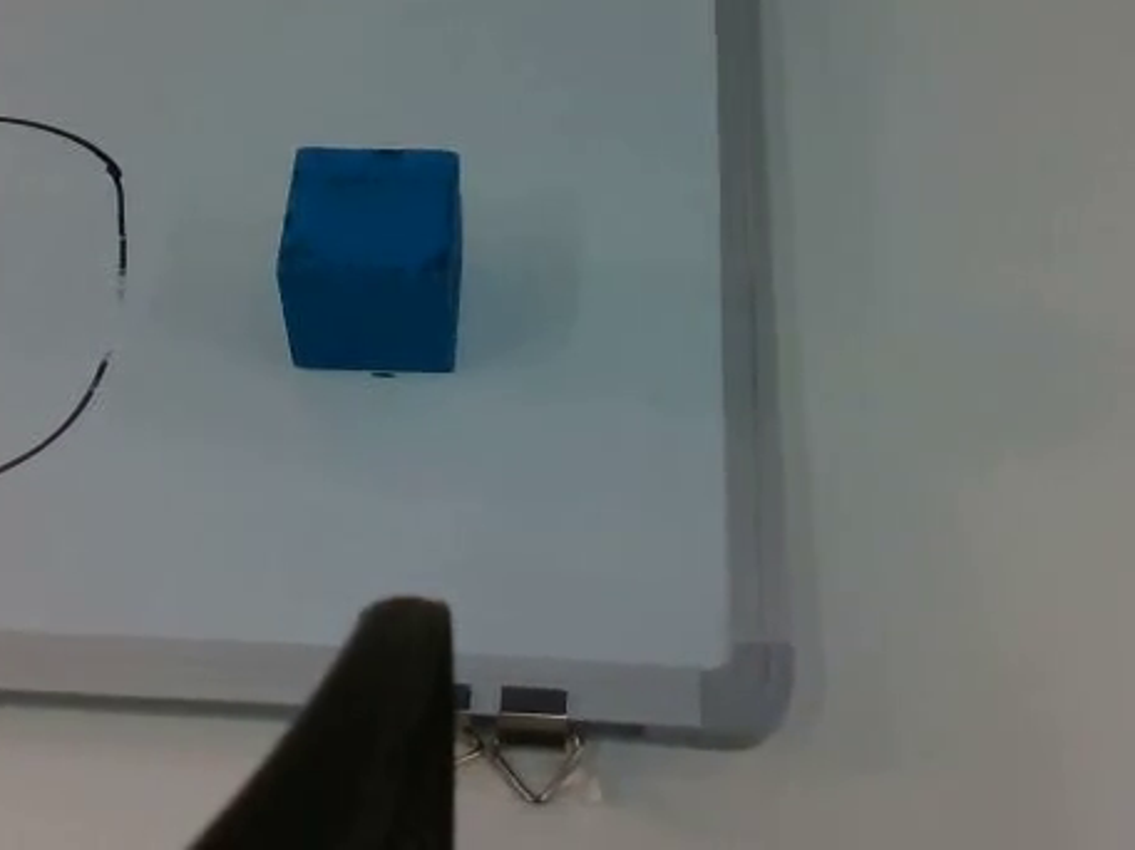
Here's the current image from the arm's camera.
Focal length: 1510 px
The real width of the blue cube is roughly 5.2 centimetres.
The blue cube lies at roughly 42.6 centimetres from the camera.
Looking through the camera, the binder clip is about 39.8 centimetres away.
